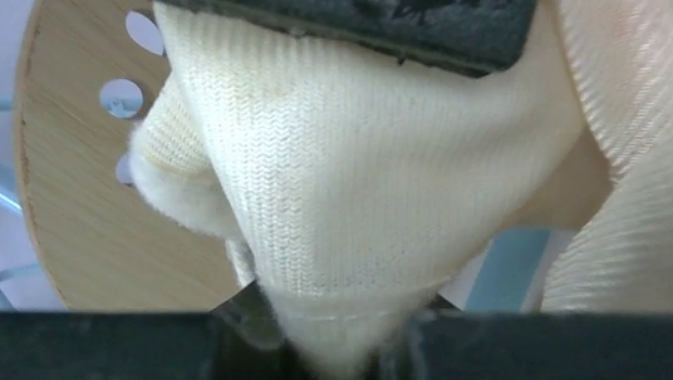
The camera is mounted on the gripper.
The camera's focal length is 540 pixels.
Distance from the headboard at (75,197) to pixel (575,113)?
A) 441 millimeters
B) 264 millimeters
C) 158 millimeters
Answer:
C
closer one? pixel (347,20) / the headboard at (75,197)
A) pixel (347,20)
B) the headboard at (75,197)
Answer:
A
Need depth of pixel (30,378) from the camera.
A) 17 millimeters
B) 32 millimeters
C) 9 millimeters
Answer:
B
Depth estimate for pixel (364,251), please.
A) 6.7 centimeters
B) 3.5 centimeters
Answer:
A
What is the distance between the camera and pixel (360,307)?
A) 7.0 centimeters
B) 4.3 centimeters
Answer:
A
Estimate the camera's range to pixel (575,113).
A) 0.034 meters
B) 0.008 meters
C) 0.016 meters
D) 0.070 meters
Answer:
D
